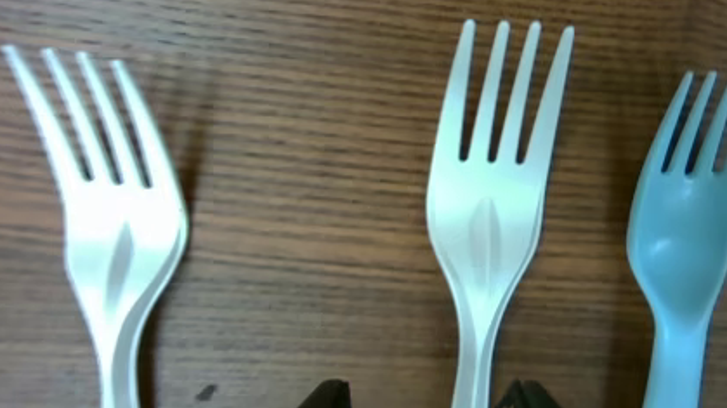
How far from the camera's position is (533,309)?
0.134m

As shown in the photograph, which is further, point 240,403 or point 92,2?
point 240,403

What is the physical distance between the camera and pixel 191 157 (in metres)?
0.132

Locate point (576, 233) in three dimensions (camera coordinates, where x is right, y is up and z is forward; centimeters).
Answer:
(5.1, -0.7, 12.9)

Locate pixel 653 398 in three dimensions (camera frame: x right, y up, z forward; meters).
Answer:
(0.070, -0.047, 0.127)

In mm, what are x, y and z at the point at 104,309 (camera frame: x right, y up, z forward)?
(-59, -24, 138)

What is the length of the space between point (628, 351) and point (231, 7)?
0.124 m

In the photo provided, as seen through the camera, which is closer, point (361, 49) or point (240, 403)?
point (361, 49)

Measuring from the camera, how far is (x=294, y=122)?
128 millimetres

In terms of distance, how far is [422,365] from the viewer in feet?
0.460

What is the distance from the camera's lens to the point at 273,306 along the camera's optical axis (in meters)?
0.139

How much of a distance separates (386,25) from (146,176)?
0.205ft

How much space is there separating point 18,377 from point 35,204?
0.046 meters

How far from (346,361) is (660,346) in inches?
2.98

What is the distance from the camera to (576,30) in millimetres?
118

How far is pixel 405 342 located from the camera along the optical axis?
13.9 centimetres

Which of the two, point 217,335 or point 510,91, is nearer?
point 510,91

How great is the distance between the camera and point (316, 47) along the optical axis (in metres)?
0.124

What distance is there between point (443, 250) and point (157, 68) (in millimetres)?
74

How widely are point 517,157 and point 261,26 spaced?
0.062m

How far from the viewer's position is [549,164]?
0.122 meters
